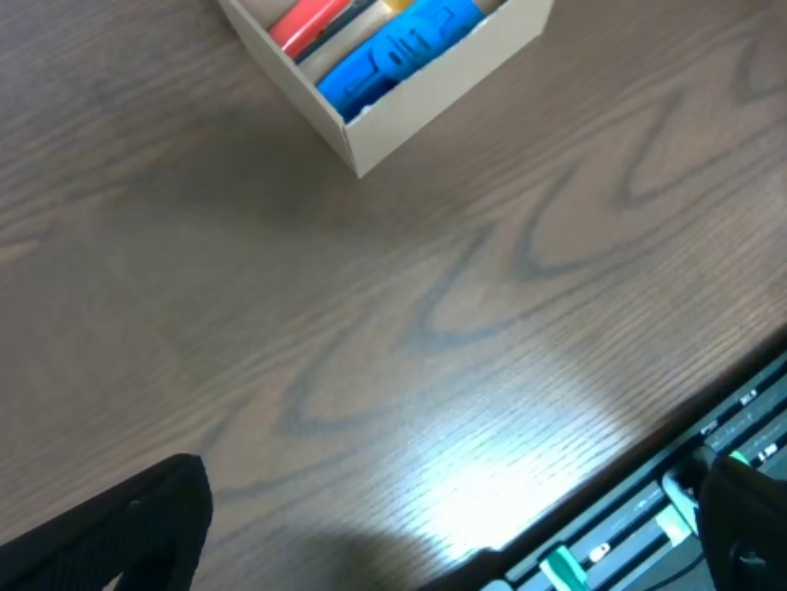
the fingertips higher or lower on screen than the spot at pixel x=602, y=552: higher
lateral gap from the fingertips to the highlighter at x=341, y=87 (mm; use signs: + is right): -80
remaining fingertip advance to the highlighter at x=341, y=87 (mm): 349
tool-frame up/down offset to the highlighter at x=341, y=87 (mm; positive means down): -38
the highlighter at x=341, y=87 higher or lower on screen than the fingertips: higher
